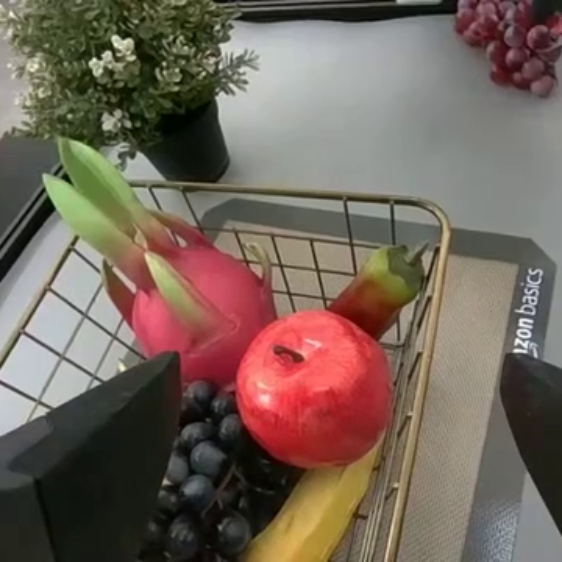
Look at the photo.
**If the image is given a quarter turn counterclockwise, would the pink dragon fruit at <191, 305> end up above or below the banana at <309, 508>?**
below

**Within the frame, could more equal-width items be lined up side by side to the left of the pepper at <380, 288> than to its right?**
yes

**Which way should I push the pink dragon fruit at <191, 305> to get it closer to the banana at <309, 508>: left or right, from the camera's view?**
right

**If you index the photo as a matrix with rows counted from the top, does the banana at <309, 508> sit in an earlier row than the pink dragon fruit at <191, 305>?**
no

